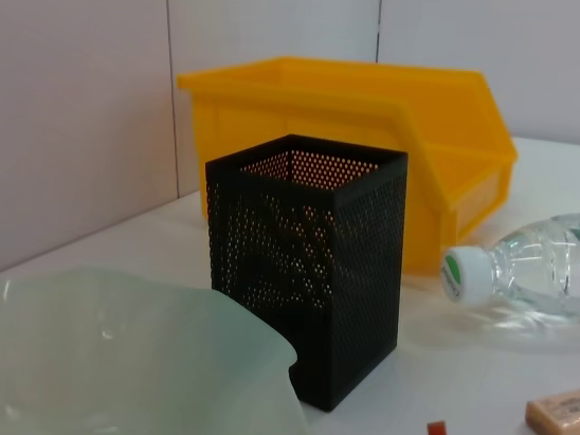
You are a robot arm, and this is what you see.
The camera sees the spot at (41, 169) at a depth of 45.9 centimeters.
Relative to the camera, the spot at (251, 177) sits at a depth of 28.6 centimeters.
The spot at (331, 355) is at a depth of 29.4 centimeters.
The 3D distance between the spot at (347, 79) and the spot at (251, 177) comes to 28.7 centimeters.
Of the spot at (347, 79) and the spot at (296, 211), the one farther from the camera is the spot at (347, 79).
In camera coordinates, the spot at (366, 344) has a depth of 32.3 centimeters.
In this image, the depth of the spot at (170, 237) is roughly 50.5 centimeters.
